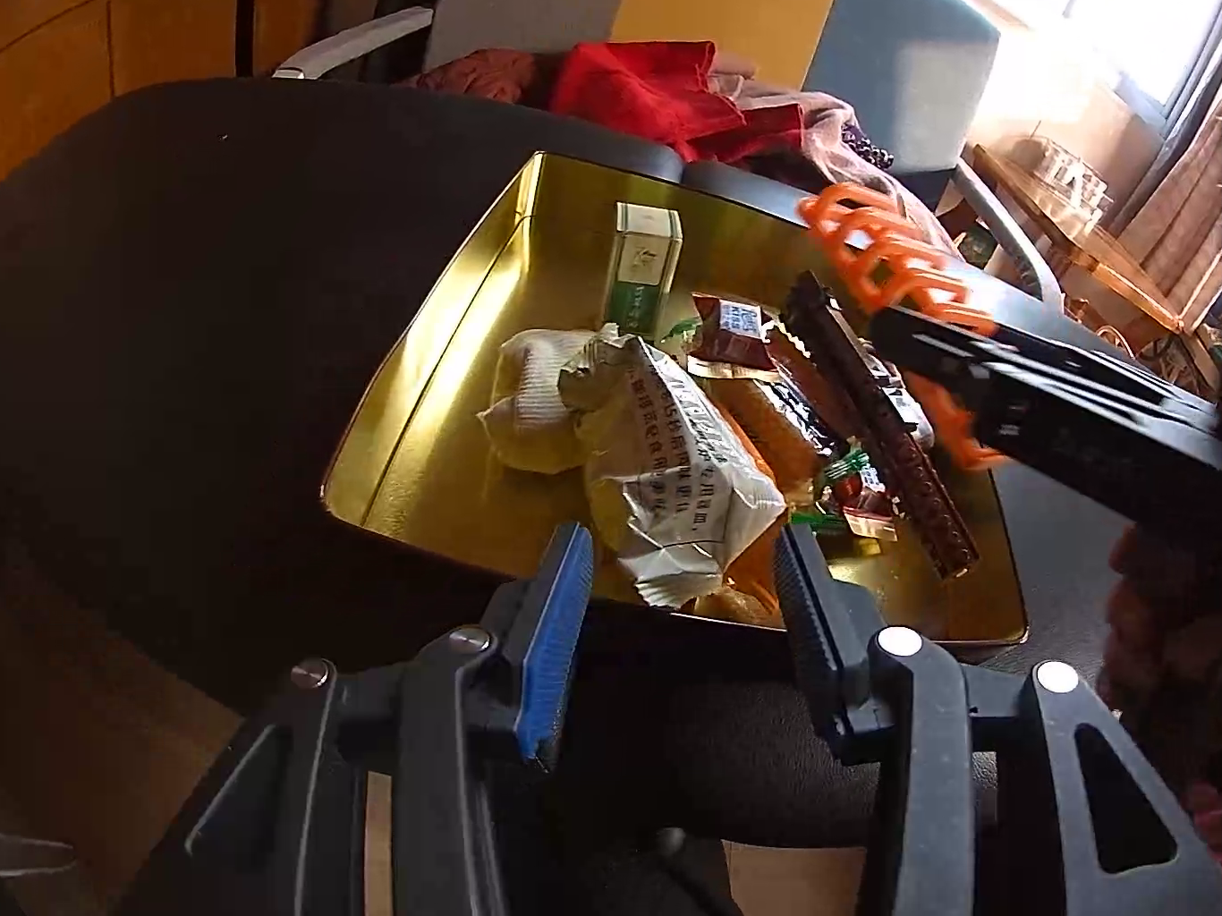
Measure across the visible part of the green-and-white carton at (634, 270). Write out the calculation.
Real span: about 2.9 cm
Endpoints: (611, 268), (673, 275)
Span in pixels = sqrt((673 - 611)^2 + (275 - 268)^2) = 62 px
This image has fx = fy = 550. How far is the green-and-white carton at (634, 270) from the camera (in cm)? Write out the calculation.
Depth = focal length * real span / span in pixels = 550 * 2.9 / 62 = 25.7 cm
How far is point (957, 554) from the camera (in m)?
0.183
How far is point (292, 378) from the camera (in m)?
0.228
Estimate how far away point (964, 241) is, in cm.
132.7
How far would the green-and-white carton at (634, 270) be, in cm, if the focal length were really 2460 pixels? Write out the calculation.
Depth = focal length * real span / span in pixels = 2460 * 2.9 / 62 = 115.1 cm
